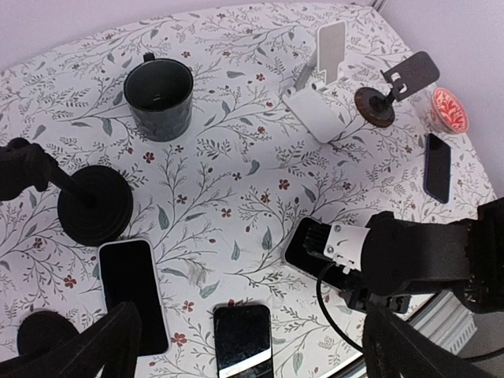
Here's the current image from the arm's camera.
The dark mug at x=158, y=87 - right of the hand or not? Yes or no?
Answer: No
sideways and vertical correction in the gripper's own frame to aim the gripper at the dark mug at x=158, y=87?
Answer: Left: 0.13 meters, up: 0.06 meters
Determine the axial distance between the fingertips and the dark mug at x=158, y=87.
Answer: 0.32 meters
